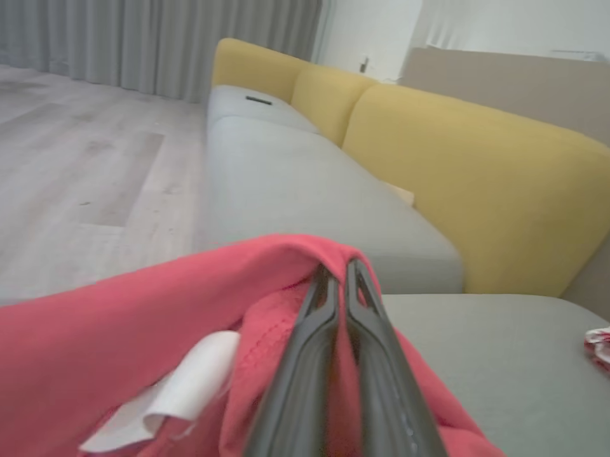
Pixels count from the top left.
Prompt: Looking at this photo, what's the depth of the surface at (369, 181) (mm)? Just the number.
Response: 1000

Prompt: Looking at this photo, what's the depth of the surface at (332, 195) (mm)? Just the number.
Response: 766

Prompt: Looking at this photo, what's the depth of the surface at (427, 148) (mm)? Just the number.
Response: 977

